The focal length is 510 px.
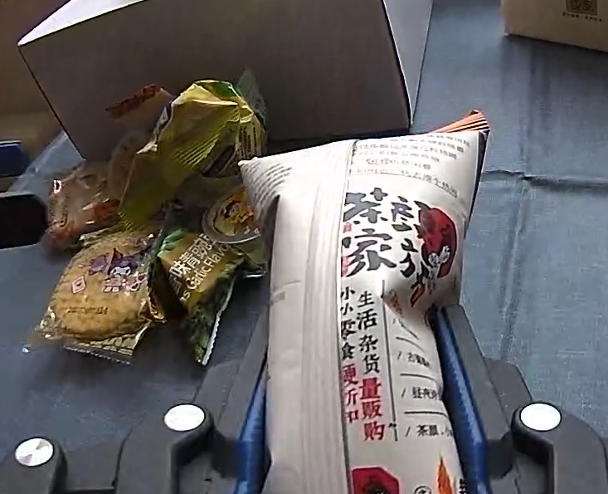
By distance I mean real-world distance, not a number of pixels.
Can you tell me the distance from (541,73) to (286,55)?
172mm

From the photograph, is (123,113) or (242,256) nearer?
(242,256)

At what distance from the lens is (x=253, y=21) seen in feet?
0.90

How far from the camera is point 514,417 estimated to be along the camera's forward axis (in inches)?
3.00

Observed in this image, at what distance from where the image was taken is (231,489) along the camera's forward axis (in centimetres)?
7.1

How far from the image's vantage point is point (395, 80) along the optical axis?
0.28 m

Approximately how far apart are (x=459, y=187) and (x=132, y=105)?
0.792 ft

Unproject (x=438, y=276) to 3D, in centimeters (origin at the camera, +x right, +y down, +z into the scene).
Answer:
(2.7, 0.6, 10.3)

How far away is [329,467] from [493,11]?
16.53 inches

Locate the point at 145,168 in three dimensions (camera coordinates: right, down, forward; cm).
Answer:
(-8.5, -4.0, 26.3)

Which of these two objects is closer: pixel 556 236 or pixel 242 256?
pixel 556 236

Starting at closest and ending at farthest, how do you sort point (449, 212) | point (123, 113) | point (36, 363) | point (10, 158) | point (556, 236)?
point (449, 212), point (556, 236), point (10, 158), point (36, 363), point (123, 113)

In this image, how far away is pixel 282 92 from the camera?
0.31 metres

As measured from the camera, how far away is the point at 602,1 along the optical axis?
0.27 m

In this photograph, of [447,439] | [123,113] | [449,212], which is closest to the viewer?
[447,439]

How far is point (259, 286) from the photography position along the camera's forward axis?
0.26m

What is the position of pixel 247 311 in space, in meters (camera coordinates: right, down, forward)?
(-0.028, 0.032, 0.250)

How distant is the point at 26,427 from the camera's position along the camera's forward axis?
24.1cm

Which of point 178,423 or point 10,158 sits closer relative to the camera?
point 178,423

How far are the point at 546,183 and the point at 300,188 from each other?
17.3 centimetres

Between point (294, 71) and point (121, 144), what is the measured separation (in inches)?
5.19

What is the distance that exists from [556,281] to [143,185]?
0.21 metres

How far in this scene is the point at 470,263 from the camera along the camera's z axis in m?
0.23
